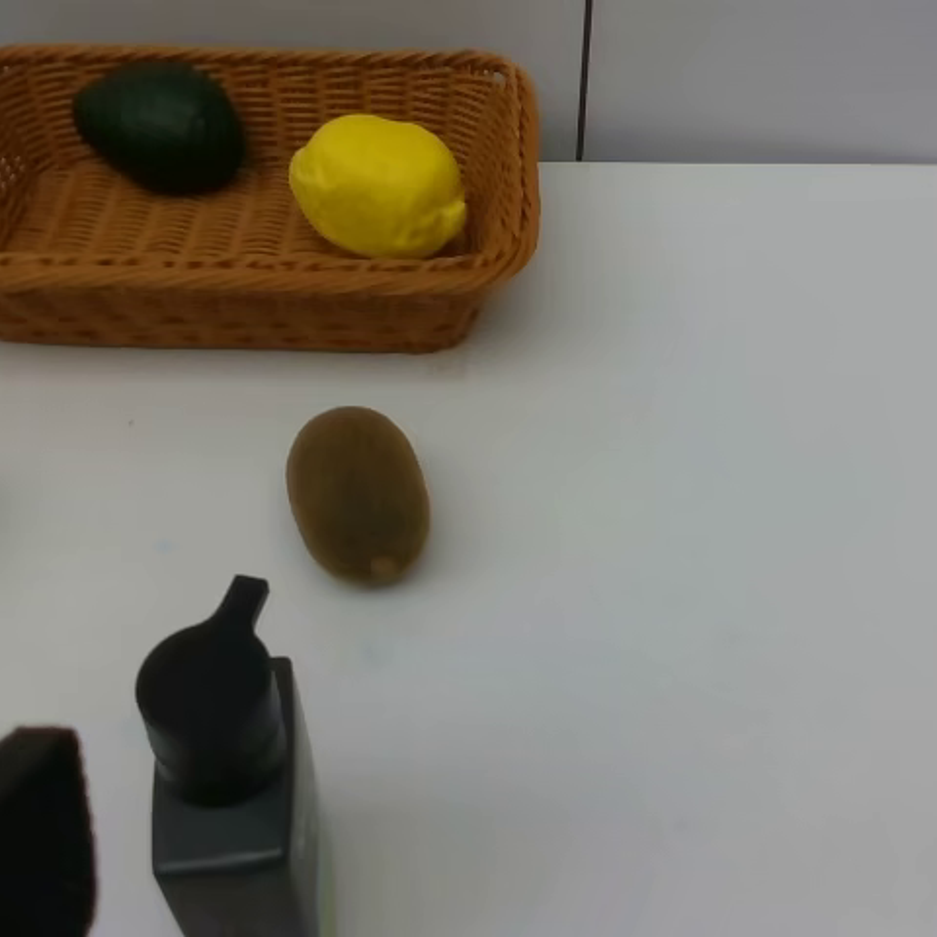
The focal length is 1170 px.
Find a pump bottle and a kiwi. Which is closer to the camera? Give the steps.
Pump bottle: at (227, 783), depth ≈ 27.5 cm
Kiwi: at (356, 494), depth ≈ 44.5 cm
Compare the depths: 27.5 < 44.5
Answer: pump bottle
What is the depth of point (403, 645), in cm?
44.7
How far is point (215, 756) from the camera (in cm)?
26.6
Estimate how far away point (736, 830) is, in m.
0.393
